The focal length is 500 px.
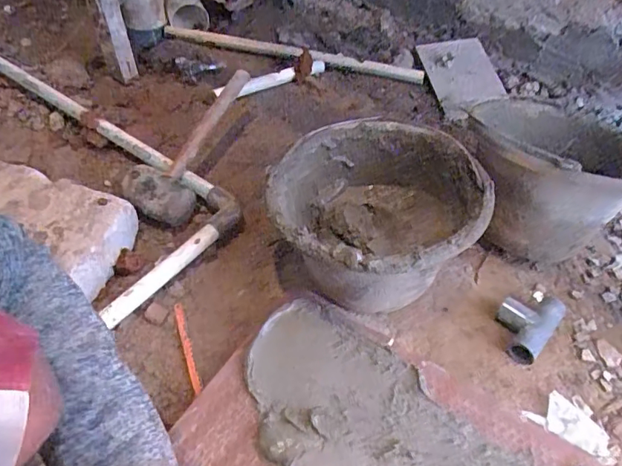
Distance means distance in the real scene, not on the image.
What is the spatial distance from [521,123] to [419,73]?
0.317 metres

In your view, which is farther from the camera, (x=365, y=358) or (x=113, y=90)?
(x=113, y=90)

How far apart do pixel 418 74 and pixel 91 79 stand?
0.731 m

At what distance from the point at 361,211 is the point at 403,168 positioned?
0.276 feet

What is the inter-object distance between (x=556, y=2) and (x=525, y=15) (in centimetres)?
6.2

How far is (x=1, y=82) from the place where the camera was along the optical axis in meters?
1.003

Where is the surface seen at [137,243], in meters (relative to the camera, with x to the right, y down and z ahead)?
(-0.264, 0.016, 0.759)

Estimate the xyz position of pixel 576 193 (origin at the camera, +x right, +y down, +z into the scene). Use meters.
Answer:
(0.316, -0.047, 0.591)

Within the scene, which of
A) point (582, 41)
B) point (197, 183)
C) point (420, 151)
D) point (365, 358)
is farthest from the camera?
point (582, 41)

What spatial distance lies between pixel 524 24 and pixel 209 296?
0.829m

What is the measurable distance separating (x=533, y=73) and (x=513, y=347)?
667mm

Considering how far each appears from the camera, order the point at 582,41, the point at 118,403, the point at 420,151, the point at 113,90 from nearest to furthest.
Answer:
the point at 118,403 → the point at 420,151 → the point at 582,41 → the point at 113,90

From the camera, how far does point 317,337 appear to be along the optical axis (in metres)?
0.619

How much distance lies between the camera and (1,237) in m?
0.315

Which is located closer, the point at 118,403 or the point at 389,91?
the point at 118,403

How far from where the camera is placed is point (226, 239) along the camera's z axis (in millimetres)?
752

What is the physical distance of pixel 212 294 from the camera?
0.708 metres

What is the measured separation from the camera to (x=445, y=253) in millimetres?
521

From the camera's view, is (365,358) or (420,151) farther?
(420,151)

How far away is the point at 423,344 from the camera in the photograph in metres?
0.629

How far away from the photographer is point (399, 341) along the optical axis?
2.053 ft

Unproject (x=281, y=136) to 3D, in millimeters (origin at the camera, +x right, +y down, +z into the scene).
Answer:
(-55, -179, 919)

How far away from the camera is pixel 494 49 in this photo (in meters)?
1.067
